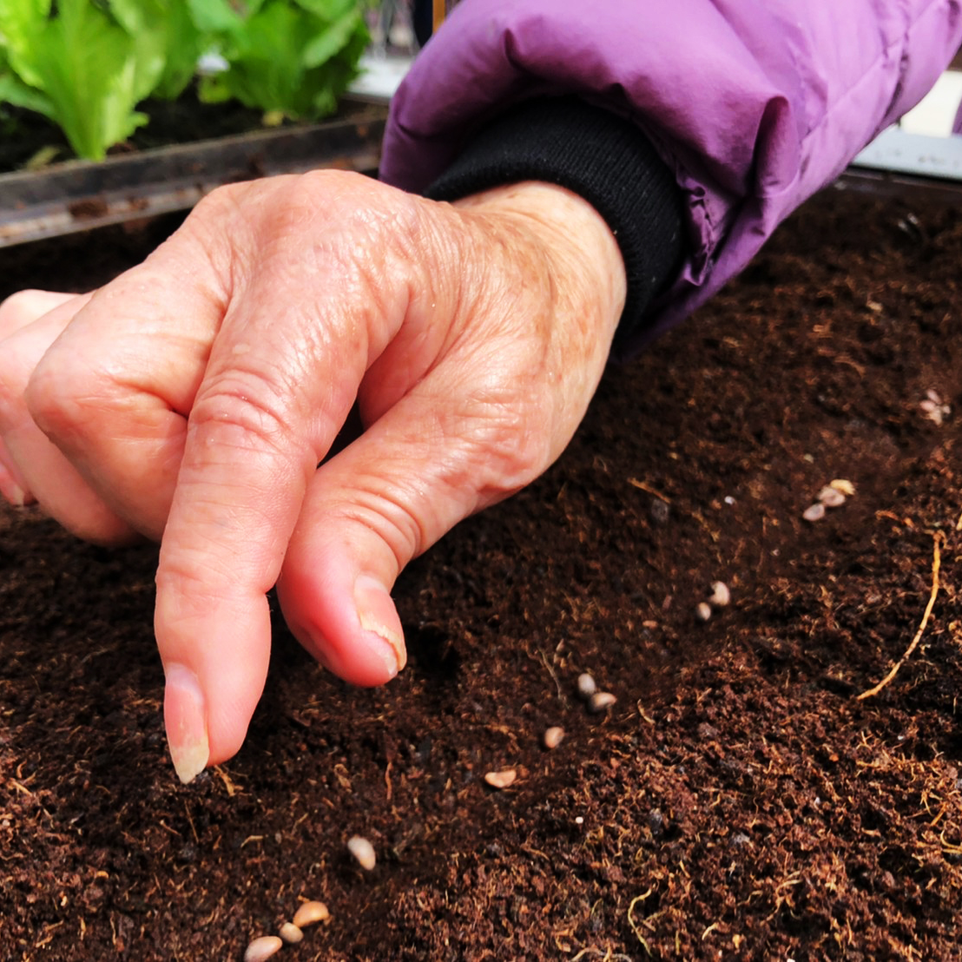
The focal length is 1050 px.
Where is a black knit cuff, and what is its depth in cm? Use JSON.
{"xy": [589, 174], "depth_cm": 29.5}
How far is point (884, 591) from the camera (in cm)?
26.1
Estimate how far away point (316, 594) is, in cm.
20.6
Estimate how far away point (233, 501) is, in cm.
19.7
